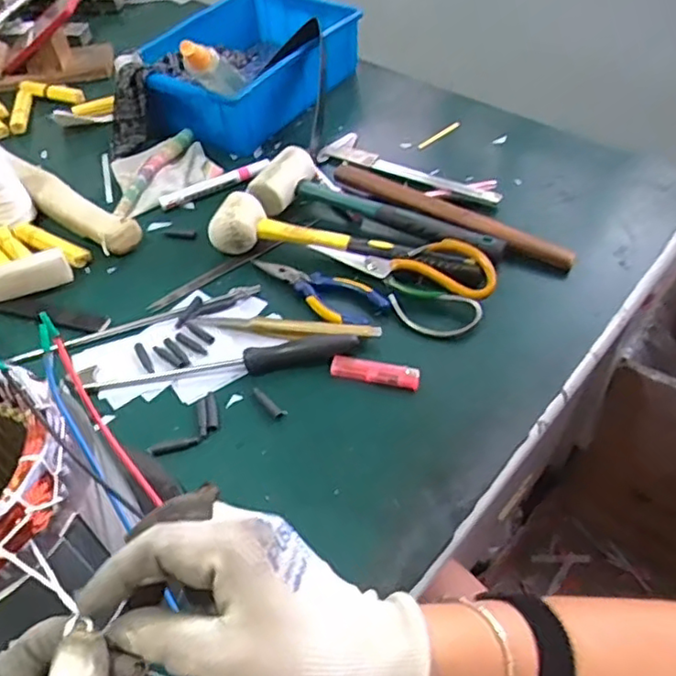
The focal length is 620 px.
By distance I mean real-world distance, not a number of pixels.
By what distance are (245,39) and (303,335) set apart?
0.61m

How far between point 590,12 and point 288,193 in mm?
686

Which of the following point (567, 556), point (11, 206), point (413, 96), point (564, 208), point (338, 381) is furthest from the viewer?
point (567, 556)

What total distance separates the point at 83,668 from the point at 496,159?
0.98 meters

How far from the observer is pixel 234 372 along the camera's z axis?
1.872 ft

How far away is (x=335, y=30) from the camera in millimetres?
886

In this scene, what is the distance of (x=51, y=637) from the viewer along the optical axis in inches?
10.53

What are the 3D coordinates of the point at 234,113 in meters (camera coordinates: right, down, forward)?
(-0.129, -0.279, 0.777)

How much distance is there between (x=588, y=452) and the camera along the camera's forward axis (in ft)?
3.79

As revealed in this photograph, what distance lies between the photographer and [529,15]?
1.24 metres

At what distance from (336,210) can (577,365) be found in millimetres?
316

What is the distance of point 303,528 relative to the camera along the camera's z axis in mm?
480

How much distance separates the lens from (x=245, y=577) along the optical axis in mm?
258

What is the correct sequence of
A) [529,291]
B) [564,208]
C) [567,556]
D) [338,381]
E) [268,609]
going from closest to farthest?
[268,609] → [338,381] → [529,291] → [564,208] → [567,556]

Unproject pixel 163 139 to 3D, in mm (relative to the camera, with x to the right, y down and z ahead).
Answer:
(-229, -260, 820)

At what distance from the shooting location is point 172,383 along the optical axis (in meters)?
0.57

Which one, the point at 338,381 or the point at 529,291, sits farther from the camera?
the point at 529,291

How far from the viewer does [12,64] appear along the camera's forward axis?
0.94 meters

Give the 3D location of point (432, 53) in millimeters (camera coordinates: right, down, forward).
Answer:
(241, -724, 1595)

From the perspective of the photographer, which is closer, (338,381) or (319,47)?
(338,381)

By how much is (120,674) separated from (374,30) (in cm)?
174.9

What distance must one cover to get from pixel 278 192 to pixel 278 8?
1.449 ft

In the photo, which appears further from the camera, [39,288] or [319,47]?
[319,47]
